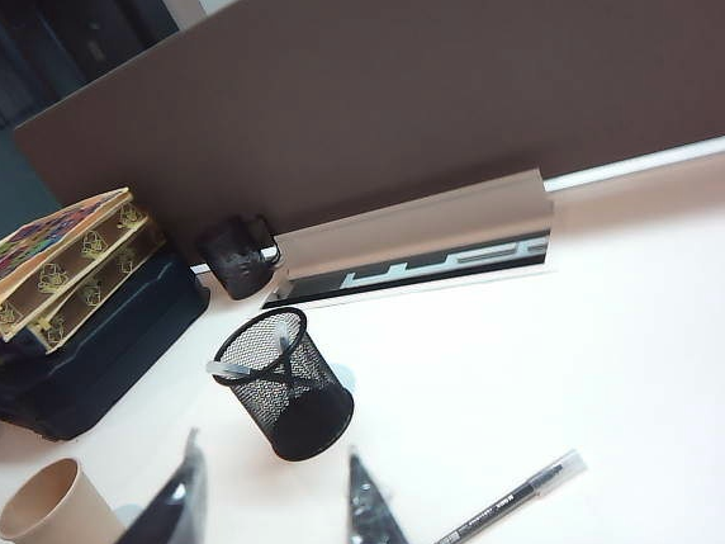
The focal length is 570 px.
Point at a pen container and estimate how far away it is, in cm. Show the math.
Pixel: (289, 391)
Opposite edges: (243, 326), (335, 439)
Size in pixels = √((335 − 243)² + (439 − 326)²) = 146 px
Actual size ≈ 12.7 cm
Distance = focal length × actual size ÷ size in pixels = 570 × 12.7 ÷ 146 = 49.6 cm
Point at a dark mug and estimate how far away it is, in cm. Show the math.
Pixel: (227, 245)
Opposite edges: (225, 221), (259, 289)
Size in pixels = √((259 − 225)² + (289 − 221)²) = 76 px
Actual size ≈ 10.8 cm
Distance = focal length × actual size ÷ size in pixels = 570 × 10.8 ÷ 76 = 81.0 cm
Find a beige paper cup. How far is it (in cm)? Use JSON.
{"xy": [61, 521], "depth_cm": 43.1}
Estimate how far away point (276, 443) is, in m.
0.49
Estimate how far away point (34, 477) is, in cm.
48.5
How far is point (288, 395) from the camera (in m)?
0.47
